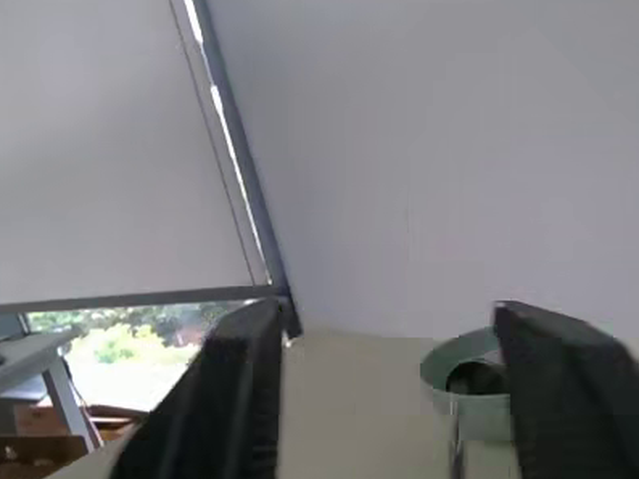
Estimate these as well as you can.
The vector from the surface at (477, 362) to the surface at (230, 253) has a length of 26.1 in.
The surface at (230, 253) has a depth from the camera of 43.6 in.
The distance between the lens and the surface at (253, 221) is 40.1 in.
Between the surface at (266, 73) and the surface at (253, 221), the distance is 9.2 in.
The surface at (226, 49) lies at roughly 37.0 in from the camera.
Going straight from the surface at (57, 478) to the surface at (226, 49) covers 24.5 in.
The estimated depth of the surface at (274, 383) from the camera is 3.4 in.
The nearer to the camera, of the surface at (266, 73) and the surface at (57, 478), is the surface at (57, 478).
